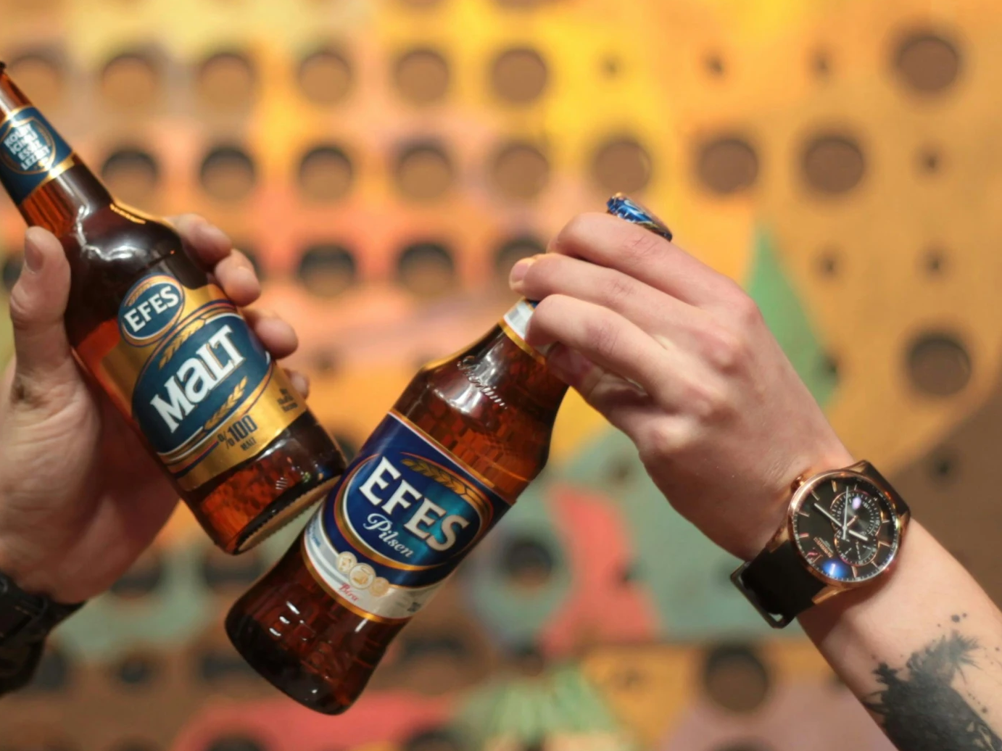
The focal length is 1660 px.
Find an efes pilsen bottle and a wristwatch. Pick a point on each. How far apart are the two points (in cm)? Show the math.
Efes pilsen bottle: pixel (407, 513), depth: about 60.1 cm
Wristwatch: pixel (826, 543), depth: about 56.1 cm
Gap in the image plane: about 14.0 cm
Depth gap = 60.1 - 56.1 = 4.0 cm
Total distance = sqrt(gap in the image plane^2 + depth gap^2) = sqrt(14.0^2 + 4.0^2) = 14.6 cm
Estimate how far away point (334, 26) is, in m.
0.864
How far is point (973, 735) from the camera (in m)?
0.566
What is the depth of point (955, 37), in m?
0.866
